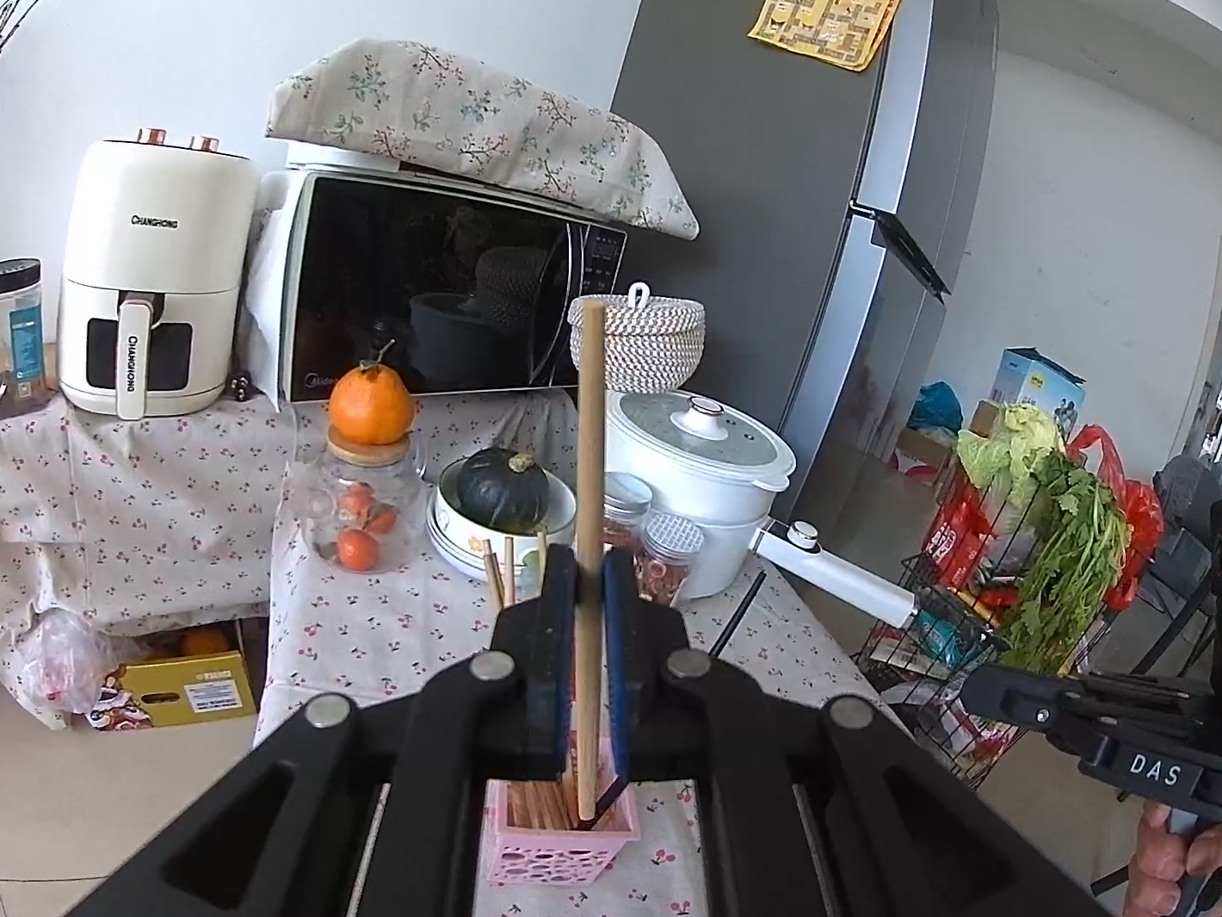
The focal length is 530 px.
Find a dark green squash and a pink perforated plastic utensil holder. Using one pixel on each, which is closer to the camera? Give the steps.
Dark green squash: at (503, 486), depth ≈ 51.8 cm
Pink perforated plastic utensil holder: at (517, 856), depth ≈ 22.3 cm
Comparison: 22.3 < 51.8
Answer: pink perforated plastic utensil holder
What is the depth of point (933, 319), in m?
1.073
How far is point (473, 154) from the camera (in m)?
0.492
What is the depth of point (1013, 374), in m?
1.002
